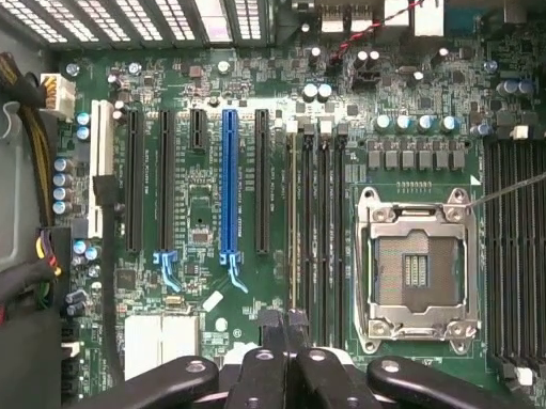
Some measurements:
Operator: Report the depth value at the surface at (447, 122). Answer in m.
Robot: 0.261
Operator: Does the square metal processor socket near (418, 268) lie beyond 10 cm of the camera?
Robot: yes
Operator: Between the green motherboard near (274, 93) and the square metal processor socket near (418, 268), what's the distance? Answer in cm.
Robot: 14.4
